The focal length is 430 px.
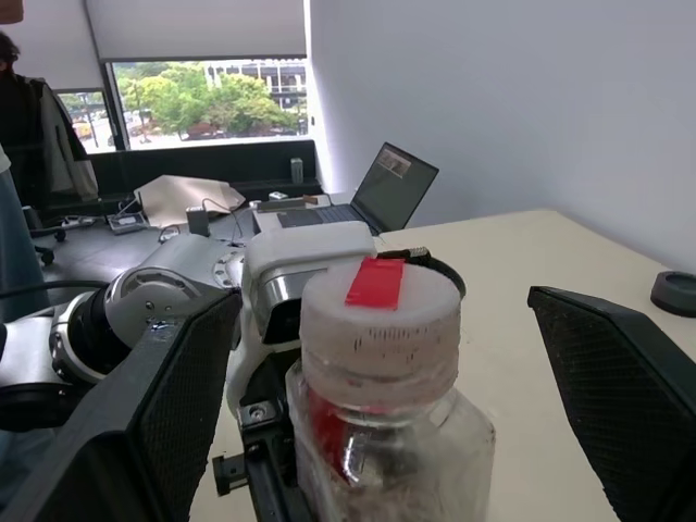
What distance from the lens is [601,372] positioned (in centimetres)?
7.6

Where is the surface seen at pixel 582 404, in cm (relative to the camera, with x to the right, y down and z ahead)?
(4.7, 2.8, 8.3)

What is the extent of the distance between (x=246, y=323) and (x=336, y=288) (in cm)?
6.4

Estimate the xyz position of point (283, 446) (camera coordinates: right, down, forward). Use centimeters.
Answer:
(-1.8, 5.7, 13.3)

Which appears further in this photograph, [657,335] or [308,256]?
[308,256]

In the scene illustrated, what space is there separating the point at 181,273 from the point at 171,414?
0.624 feet

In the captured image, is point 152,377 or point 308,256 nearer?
point 152,377

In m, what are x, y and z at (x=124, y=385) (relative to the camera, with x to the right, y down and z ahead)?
(-0.033, 0.019, 0.064)

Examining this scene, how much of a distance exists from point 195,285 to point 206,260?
0.029 m

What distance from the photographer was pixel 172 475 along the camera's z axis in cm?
6.7

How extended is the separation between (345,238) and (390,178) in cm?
84.3

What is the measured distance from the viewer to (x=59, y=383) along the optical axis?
257mm

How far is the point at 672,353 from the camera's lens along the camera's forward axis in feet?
0.225

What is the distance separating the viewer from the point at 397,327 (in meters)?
0.083

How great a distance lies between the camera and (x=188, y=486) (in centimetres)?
7.3

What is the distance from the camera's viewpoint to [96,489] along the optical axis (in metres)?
0.057

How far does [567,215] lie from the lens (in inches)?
31.24

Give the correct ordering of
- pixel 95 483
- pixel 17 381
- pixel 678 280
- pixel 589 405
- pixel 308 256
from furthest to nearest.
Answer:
pixel 678 280, pixel 17 381, pixel 308 256, pixel 589 405, pixel 95 483

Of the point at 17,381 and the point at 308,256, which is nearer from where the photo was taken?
the point at 308,256

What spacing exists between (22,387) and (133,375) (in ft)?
0.806

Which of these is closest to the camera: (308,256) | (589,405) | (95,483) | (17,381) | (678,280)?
(95,483)

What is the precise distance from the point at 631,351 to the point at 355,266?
0.196ft

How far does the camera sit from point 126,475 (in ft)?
0.197
